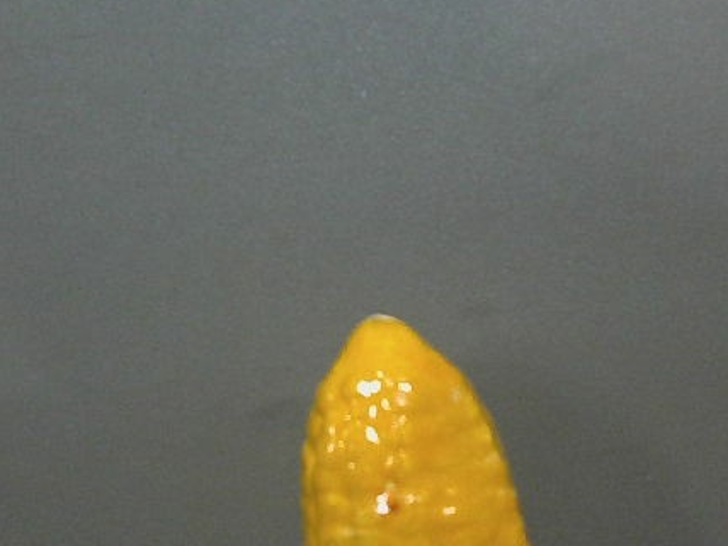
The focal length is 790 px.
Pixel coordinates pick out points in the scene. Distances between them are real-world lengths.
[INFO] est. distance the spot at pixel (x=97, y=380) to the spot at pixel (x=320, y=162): 7 centimeters
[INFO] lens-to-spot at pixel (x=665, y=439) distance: 17 centimeters
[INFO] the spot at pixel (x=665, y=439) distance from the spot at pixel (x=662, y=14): 9 centimeters
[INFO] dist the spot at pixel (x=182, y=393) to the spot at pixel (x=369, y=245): 5 centimeters
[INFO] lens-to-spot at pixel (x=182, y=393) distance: 17 centimeters
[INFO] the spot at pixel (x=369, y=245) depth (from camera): 17 centimeters
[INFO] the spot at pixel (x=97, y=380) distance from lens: 17 centimeters
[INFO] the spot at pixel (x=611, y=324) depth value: 17 centimeters
